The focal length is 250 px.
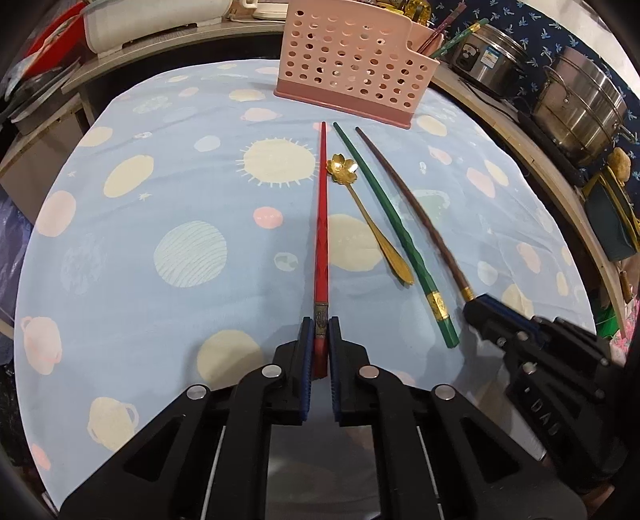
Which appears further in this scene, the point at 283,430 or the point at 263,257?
the point at 263,257

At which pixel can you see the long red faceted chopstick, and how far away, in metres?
[321,224], 0.162 metres

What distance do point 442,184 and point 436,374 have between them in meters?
0.183

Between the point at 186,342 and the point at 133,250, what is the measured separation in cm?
7.4

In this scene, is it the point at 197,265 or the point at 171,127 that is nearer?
the point at 197,265

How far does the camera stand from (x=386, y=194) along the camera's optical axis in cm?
19.5

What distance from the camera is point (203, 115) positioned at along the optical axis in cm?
21.3

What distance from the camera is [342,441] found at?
0.330 feet

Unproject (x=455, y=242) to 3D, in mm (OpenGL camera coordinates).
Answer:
(112, 15, -184)

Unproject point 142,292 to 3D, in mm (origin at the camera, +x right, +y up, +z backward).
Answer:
(-106, -19, -117)

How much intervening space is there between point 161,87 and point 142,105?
68 millimetres

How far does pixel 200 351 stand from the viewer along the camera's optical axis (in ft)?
0.362

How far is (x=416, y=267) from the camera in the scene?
0.162 metres

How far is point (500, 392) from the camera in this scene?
0.407 feet

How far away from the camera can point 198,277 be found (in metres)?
0.130

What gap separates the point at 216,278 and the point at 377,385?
105 mm

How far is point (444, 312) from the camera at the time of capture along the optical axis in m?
0.144
